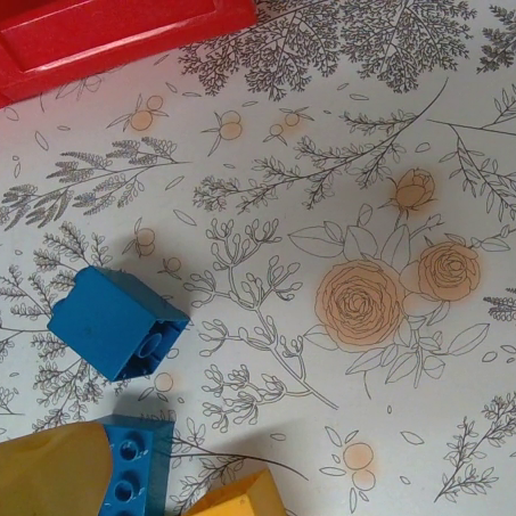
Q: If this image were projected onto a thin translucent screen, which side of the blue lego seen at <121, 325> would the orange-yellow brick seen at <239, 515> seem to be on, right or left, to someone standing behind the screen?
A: left
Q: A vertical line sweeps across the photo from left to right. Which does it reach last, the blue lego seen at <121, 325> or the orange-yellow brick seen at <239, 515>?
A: the orange-yellow brick
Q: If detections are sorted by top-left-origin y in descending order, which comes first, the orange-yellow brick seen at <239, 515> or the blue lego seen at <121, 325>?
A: the orange-yellow brick
